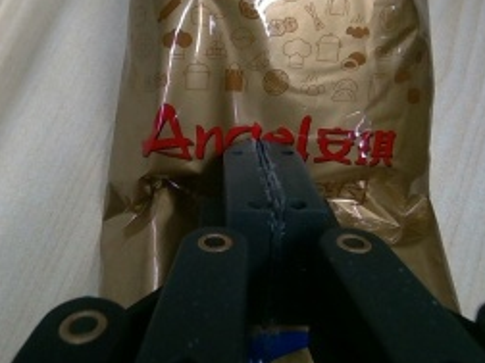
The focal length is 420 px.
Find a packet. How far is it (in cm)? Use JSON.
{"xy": [280, 54], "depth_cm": 8.7}
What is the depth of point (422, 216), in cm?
9.5
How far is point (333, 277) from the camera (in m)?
0.061
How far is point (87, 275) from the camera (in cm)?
10.7
